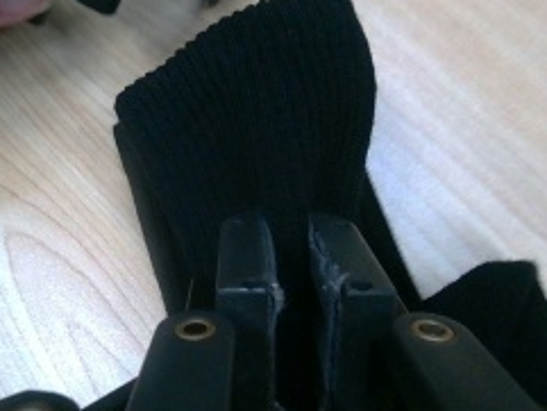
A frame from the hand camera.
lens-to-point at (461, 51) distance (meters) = 0.180
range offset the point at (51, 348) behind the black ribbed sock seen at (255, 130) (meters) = 0.033
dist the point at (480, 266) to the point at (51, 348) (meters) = 0.132
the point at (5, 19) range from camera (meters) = 0.142
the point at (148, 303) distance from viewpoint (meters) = 0.150
